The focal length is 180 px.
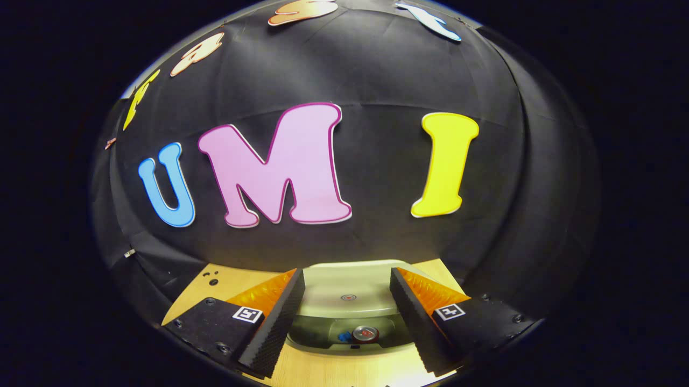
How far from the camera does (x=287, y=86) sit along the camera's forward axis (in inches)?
10.13

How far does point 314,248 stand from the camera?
46.4 centimetres

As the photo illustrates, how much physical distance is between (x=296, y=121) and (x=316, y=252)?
38.9 cm

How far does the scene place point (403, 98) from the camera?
10.73 inches

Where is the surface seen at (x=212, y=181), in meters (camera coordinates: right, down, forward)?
(-0.332, -0.047, 0.343)

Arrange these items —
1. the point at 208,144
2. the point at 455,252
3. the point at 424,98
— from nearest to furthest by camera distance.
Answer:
1. the point at 424,98
2. the point at 208,144
3. the point at 455,252

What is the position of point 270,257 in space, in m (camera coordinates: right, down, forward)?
(-0.240, 0.219, 0.498)

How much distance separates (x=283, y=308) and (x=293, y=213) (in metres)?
0.327

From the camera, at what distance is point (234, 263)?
550 millimetres

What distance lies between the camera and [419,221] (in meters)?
0.421

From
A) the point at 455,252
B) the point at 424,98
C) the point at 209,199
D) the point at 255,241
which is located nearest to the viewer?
the point at 424,98

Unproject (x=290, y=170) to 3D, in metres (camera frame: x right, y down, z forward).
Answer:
(-0.110, -0.066, 0.342)

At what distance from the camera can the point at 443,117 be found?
0.284m

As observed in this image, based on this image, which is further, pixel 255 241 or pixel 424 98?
pixel 255 241

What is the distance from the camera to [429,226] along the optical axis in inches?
17.02

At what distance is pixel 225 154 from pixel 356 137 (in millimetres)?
291

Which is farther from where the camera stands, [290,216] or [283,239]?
[283,239]

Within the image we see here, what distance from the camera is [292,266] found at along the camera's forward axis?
0.519 metres

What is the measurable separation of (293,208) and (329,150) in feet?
0.565

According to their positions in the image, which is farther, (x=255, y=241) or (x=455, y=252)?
(x=455, y=252)

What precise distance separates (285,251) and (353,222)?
236 mm

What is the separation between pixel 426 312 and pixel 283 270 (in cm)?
59.0

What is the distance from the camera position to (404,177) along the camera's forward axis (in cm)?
35.8
